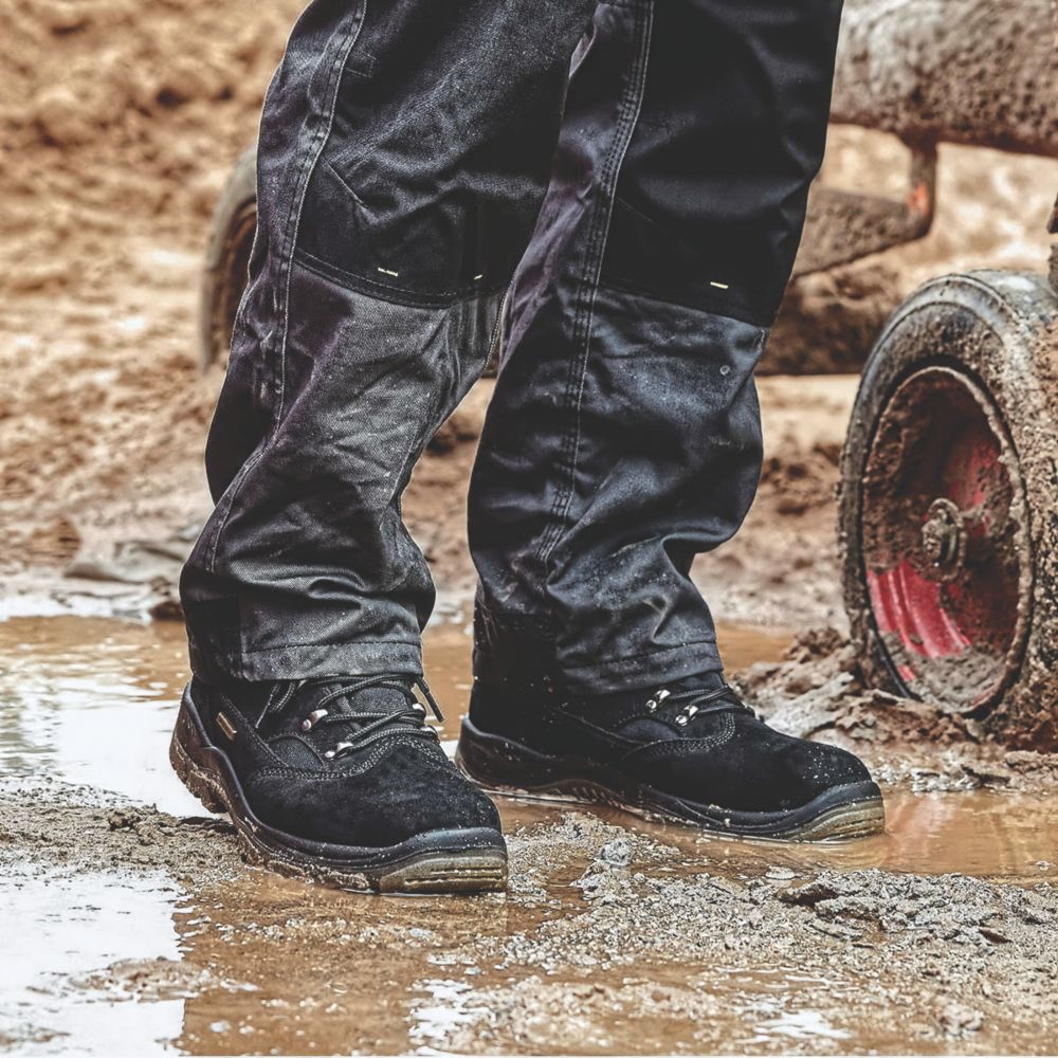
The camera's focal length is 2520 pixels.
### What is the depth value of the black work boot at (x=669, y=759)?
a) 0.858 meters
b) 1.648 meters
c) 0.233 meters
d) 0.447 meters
b

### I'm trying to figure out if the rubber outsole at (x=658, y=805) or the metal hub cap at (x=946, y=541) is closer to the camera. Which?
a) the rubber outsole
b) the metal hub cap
a

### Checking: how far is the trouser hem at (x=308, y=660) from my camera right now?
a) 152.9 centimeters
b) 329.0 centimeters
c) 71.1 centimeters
a

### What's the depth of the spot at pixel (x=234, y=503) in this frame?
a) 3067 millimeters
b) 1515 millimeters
b

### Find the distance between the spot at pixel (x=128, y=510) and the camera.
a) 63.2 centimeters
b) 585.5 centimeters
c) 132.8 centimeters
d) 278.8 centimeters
d

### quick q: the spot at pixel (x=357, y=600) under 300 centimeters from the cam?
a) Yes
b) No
a

